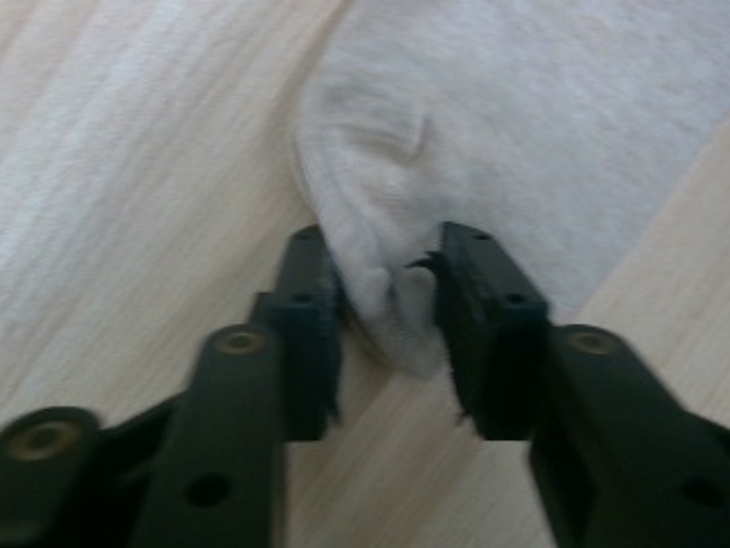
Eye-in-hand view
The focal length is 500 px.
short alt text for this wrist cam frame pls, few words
Black gripper pinching pale grey fabric

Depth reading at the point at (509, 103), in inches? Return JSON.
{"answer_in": 3.9}

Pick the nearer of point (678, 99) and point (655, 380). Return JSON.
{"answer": "point (655, 380)"}

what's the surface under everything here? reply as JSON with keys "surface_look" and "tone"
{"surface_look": "wood grain", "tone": "light"}

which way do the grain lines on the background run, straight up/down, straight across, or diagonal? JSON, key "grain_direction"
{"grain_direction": "diagonal"}

